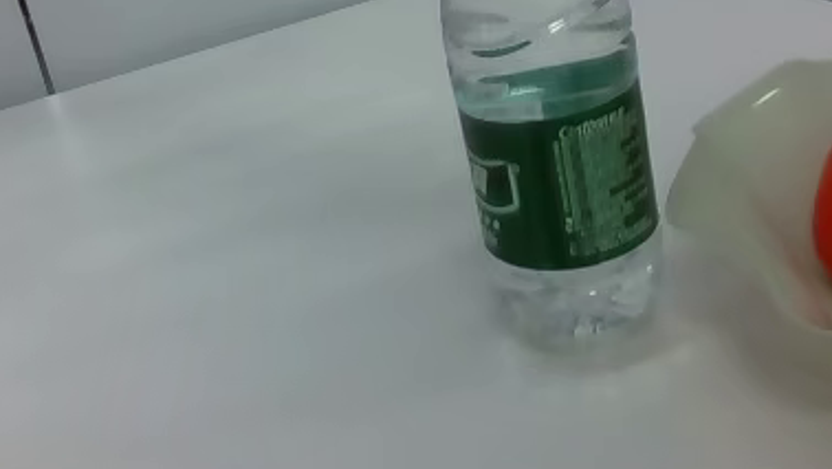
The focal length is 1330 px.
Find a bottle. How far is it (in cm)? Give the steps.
Position in the image: (533, 9)
Edges: (453, 79), (635, 48)
Span in the image = √((635 − 453)² + (79 − 48)²) = 185 px
Physical span ≈ 5.7 cm
Depth = focal length × physical span / span in the image = 1330 × 5.7 / 185 = 41.0 cm
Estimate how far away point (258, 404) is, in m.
0.464
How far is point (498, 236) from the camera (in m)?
0.436
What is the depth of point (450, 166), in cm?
61.8
